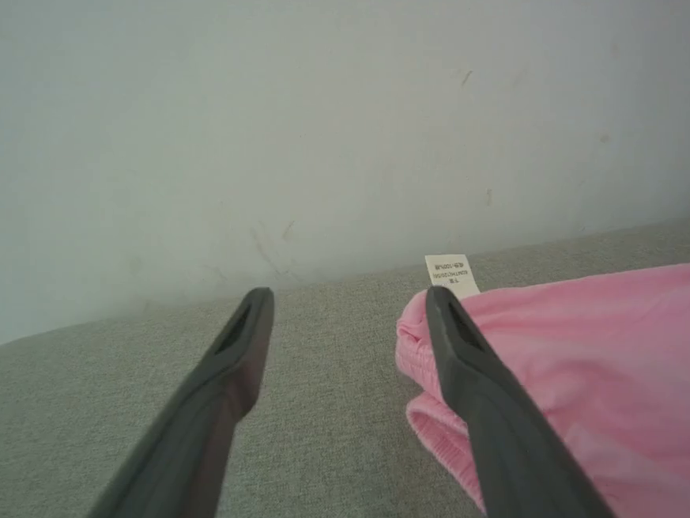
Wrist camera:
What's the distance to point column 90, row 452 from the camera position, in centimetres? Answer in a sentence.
Point column 90, row 452 appears at a camera distance of 23.2 centimetres.
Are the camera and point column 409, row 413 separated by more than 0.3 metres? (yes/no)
no
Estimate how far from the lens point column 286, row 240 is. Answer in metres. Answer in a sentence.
The estimated depth of point column 286, row 240 from the camera is 0.458 metres.
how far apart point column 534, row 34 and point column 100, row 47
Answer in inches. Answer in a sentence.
As the crow flies, point column 534, row 34 to point column 100, row 47 is 15.1 inches.
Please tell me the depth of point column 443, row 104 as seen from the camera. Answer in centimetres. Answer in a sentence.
Point column 443, row 104 has a depth from the camera of 36.9 centimetres.
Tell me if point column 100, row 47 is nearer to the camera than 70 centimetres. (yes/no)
yes
